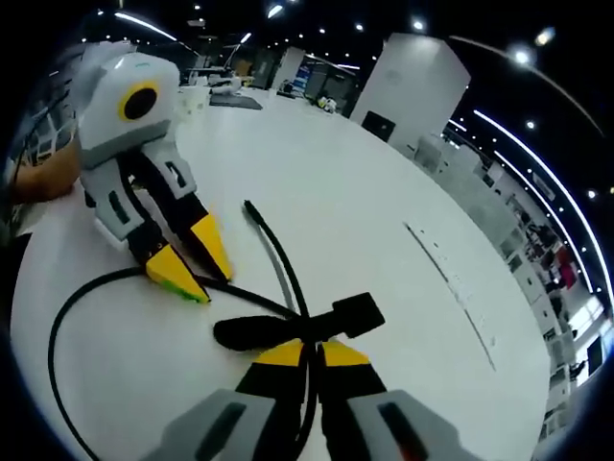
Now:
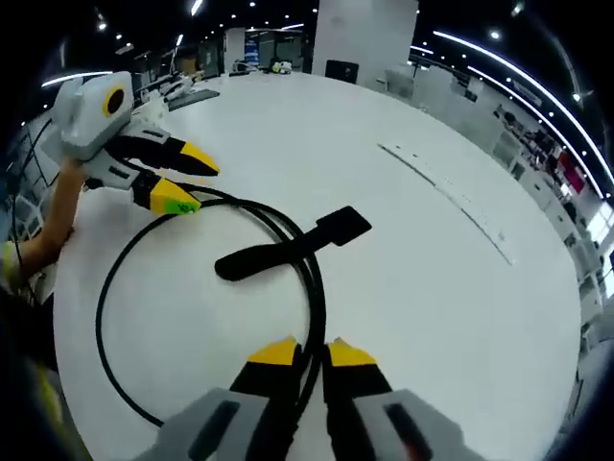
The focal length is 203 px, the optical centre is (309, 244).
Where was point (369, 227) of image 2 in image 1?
[382, 321]
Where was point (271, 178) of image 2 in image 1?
[296, 233]
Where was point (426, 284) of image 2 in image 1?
[418, 388]
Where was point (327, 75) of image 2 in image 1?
[364, 125]
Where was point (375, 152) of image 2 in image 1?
[401, 232]
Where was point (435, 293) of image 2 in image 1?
[424, 396]
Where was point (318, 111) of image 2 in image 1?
[353, 167]
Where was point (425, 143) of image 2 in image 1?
[445, 231]
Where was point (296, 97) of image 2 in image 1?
[335, 142]
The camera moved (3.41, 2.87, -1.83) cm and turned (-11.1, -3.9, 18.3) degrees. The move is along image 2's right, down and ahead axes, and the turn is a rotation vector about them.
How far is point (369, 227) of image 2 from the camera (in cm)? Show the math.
Match in image 1: (382, 321)
Lens distortion: too large to triangulate
Depth by eye ≈ 18.9 cm
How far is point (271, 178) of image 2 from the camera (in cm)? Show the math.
Match in image 1: (296, 233)
Lens distortion: small
Without the rotation = (296, 233) rotated by (11.1, 3.9, -18.3) degrees = (300, 196)
Parallax in x = 300 − 271 = 29 px
Pixels from centre = 300 − 309 = -9 px
Depth = (focal length × move right − pixels from centre × move ahead) / parallax = (203 × 3.41 − (-9) × (-1.83)) / 29 = (692.23 − 16.47) / 29 = 675.76 / 29 = 23.3 cm
